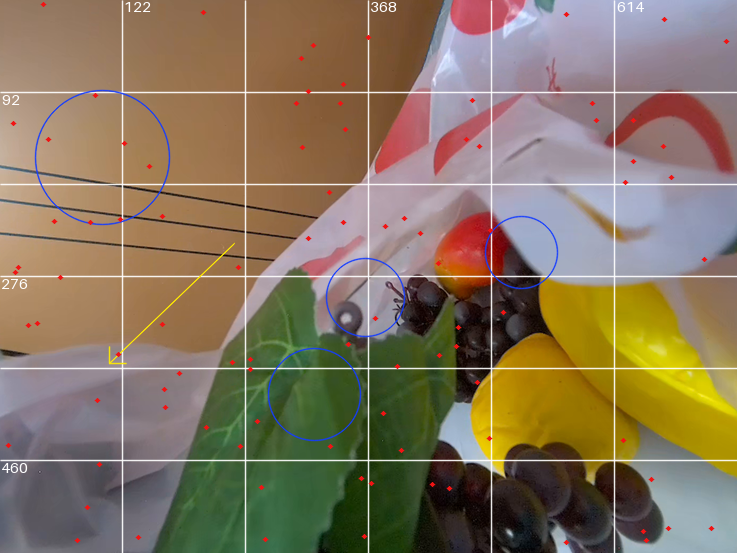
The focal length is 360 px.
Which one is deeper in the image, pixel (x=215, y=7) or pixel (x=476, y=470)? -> Pixel (x=215, y=7) sits farther back.
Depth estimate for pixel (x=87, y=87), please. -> Approximately 36.0 centimeters.
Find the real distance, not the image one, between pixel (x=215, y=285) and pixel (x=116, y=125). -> They're about 22.0 centimeters apart.
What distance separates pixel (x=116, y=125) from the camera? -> Roughly 38.5 centimeters.
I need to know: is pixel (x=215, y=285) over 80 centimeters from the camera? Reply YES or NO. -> NO.
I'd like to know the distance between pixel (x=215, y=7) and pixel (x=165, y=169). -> 17.6 centimeters
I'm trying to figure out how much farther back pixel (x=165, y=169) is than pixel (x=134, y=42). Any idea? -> By about 6.6 centimeters.
